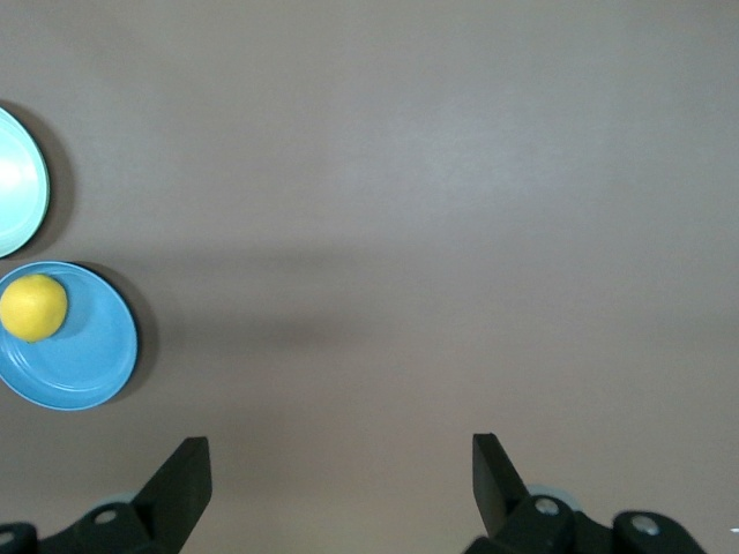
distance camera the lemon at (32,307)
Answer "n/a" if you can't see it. Around 528 millimetres.
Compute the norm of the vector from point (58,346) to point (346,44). roughly 530 millimetres
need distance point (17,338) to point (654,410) About 837 millimetres, straight-line.
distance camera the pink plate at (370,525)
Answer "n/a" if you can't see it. n/a
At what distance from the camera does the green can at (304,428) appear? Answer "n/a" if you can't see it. n/a
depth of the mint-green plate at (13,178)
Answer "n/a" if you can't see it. It's roughly 540 millimetres from the lens.
